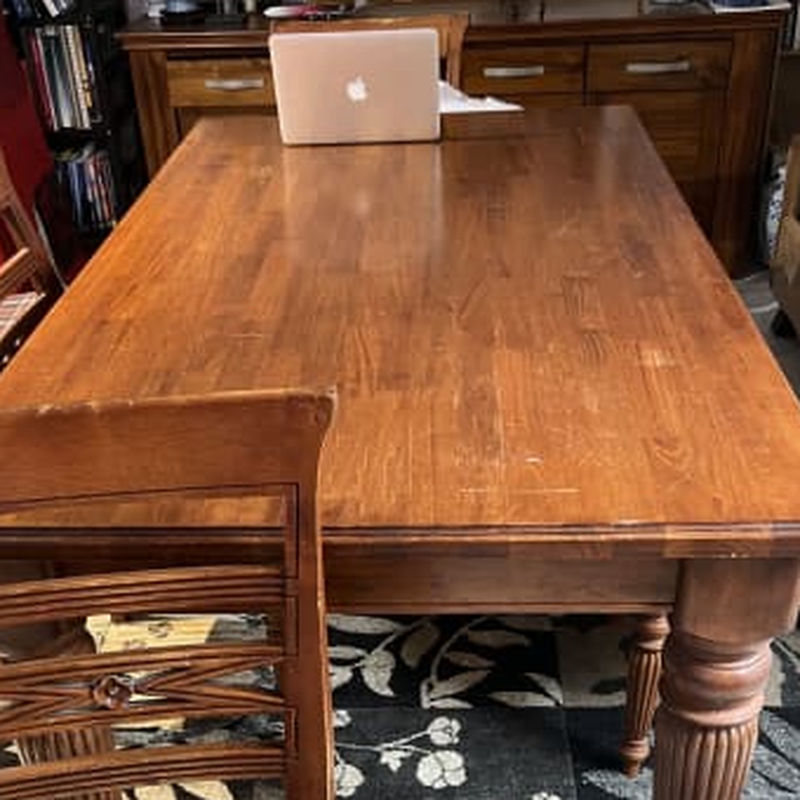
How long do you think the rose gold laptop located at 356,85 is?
About 0.27 m
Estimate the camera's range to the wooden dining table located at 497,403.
About 2.03 m
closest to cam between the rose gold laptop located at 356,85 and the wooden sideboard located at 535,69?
The rose gold laptop
